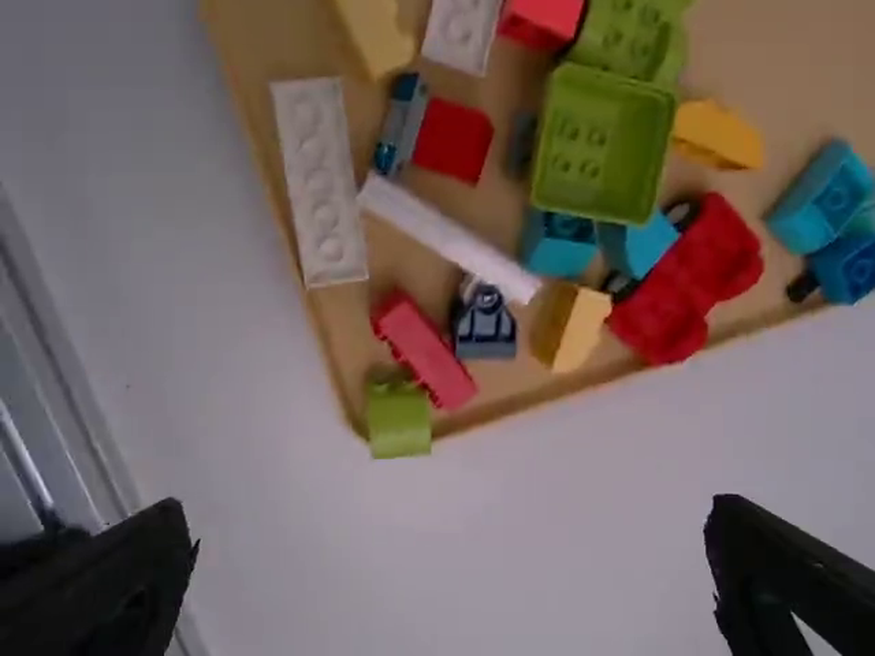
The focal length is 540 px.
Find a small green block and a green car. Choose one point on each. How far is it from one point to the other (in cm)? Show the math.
Small green block: at (398, 420), depth: about 28.0 cm
Green car: at (632, 33), depth: about 25.4 cm
Gap in the image plane: about 22.1 cm
Depth gap = 28.0 - 25.4 = 2.6 cm
Total distance = sqrt(gap in the image plane^2 + depth gap^2) = sqrt(22.1^2 + 2.6^2) = 22.3 cm
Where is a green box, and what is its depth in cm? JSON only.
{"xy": [600, 170], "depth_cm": 26.1}
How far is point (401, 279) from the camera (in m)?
0.286
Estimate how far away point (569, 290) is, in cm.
28.9
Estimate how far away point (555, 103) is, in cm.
24.6
